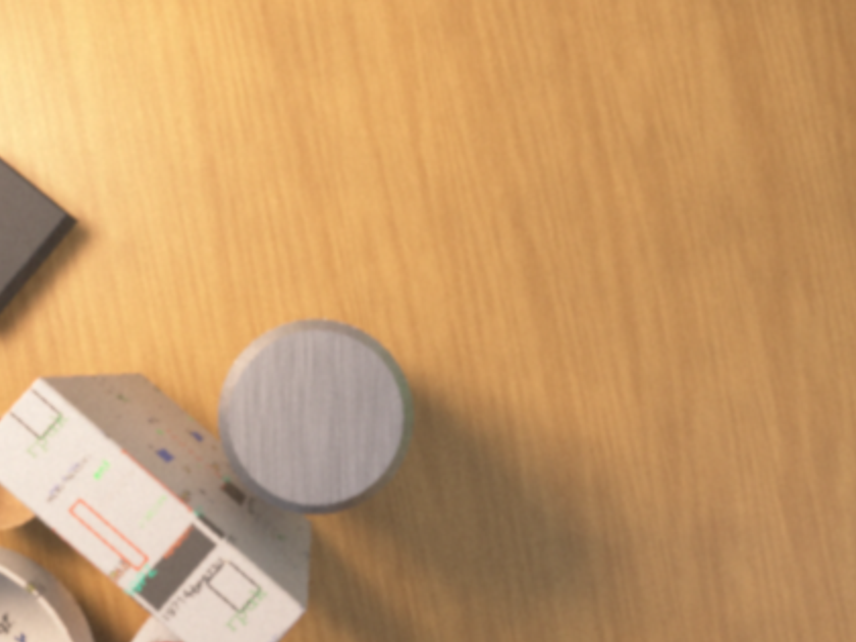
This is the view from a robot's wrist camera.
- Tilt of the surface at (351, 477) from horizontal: 0 degrees
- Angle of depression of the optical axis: 82 degrees
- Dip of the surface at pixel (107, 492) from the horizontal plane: 0 degrees
